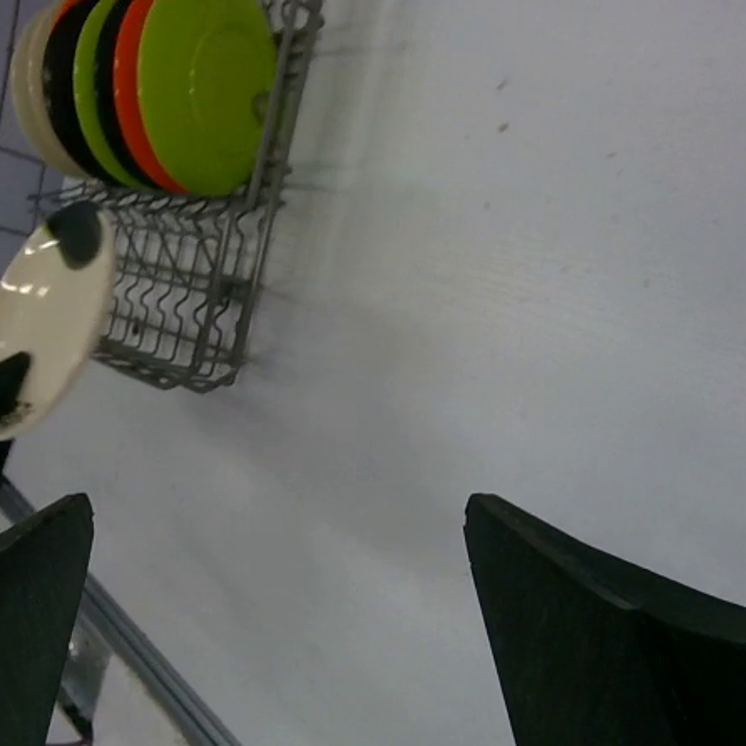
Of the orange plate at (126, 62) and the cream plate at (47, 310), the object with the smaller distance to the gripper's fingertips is the cream plate.
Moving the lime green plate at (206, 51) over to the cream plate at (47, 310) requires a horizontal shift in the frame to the left.
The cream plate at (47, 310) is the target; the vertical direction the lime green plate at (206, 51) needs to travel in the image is down.
